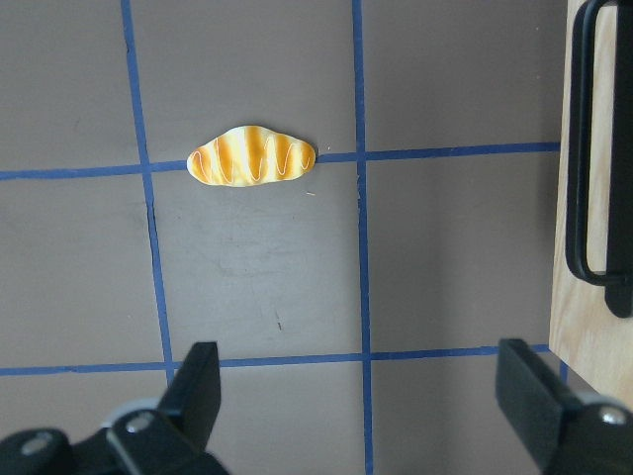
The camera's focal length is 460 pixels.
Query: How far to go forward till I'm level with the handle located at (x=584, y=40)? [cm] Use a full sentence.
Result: For the fingertips to be even with the handle located at (x=584, y=40), the arm must advance 14.9 cm.
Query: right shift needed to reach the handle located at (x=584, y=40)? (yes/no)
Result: Yes.
